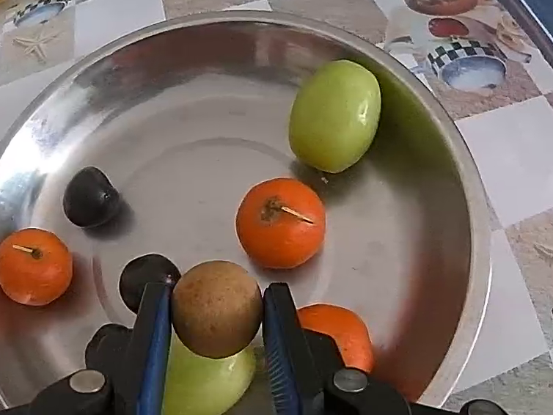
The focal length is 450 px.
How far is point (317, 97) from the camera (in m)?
0.186
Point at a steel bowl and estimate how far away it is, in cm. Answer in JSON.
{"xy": [182, 105], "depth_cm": 24.2}
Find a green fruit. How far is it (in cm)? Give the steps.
Pixel: (337, 103)
Endpoints: (295, 98), (375, 132)
Size in the image = √((375 − 295)² + (132 − 98)²) = 87 px
True size ≈ 3.8 cm
Distance = focal length × true size ÷ size in the image = 450 × 3.8 ÷ 87 = 19.7 cm
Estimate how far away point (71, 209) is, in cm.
21.0
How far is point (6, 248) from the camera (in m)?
0.189
